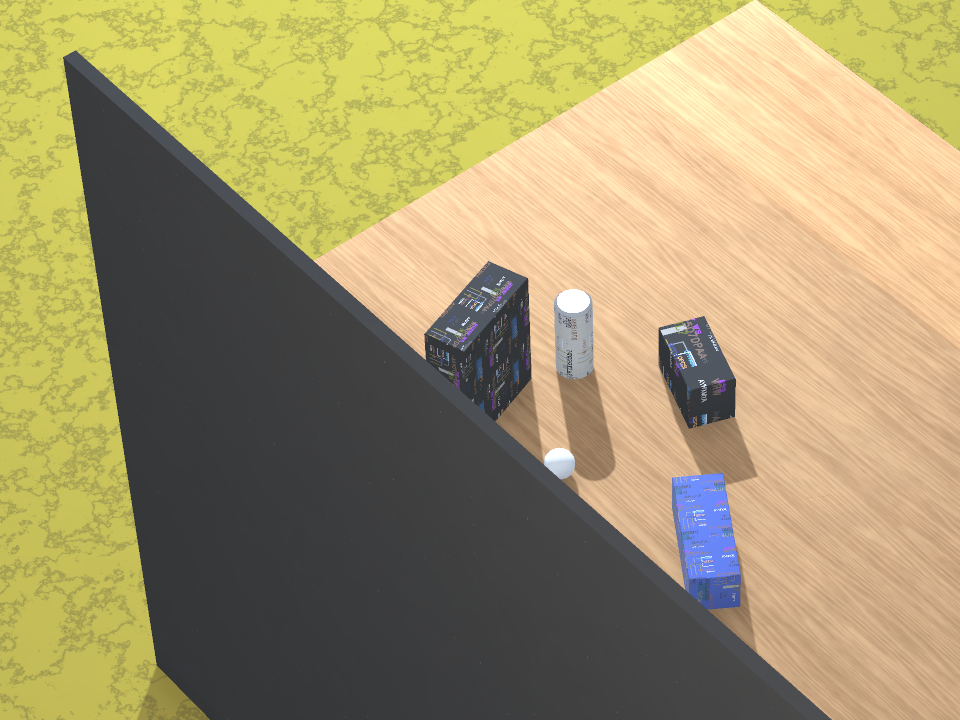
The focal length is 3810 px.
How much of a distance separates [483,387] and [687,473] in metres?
0.301

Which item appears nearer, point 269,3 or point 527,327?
point 527,327

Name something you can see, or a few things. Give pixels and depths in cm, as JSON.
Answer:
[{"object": "can", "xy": [574, 334], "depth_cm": 523.9}, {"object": "box", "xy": [696, 372], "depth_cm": 520.6}]

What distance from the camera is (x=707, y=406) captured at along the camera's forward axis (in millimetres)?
5218

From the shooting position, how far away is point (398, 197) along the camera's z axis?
6.511 meters

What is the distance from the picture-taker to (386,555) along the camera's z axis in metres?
4.872

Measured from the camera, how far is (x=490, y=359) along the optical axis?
5163mm

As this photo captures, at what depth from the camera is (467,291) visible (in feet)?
16.907

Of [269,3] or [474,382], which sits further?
[269,3]

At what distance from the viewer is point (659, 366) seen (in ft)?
17.447

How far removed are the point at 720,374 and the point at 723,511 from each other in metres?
0.236

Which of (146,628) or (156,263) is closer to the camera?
(156,263)

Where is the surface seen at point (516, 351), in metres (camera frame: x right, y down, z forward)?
(0.050, -0.012, 5.230)

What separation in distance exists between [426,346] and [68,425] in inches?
48.06

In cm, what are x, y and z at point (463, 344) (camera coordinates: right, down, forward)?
(-2.2, -2.1, 508.6)

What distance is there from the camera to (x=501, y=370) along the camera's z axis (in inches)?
205.13

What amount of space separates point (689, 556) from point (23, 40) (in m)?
2.277

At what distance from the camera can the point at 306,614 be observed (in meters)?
5.207
